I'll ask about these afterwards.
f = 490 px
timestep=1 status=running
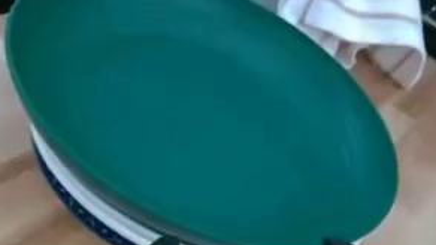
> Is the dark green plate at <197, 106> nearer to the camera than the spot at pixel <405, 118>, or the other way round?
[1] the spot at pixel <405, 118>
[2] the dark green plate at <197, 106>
2
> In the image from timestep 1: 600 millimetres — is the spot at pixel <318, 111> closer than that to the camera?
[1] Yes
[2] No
1
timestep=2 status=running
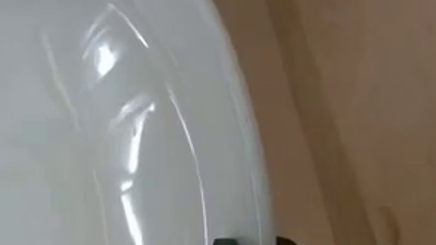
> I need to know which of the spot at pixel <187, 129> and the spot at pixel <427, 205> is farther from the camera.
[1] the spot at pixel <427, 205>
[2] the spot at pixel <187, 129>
1
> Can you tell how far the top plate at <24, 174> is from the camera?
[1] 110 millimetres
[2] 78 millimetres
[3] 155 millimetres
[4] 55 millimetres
3
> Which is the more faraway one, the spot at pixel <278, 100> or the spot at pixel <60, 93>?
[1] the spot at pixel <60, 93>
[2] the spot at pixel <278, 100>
2
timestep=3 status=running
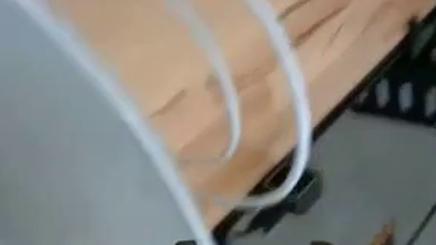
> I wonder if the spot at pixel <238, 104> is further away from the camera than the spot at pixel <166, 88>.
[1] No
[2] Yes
2
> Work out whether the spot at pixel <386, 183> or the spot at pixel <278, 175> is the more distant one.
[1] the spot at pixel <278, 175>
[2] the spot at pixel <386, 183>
2
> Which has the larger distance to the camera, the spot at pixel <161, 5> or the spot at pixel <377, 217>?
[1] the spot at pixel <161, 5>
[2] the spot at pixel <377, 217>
2
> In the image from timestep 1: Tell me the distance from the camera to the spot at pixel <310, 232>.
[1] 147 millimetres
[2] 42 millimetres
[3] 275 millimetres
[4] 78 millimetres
3
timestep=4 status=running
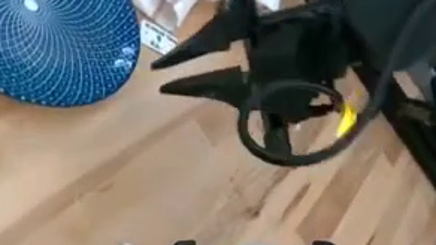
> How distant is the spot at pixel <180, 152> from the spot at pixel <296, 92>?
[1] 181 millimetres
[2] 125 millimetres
1
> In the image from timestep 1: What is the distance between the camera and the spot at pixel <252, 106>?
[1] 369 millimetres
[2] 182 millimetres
1
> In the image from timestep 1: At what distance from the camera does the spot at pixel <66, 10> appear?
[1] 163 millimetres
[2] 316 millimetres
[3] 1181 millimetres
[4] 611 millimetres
2
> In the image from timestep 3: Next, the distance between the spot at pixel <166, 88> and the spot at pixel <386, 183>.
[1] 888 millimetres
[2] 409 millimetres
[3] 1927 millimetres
3
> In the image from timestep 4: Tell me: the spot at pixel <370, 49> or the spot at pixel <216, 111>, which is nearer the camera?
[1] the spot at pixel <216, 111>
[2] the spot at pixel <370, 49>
2
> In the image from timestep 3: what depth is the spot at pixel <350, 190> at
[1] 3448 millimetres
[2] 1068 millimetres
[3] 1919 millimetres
3
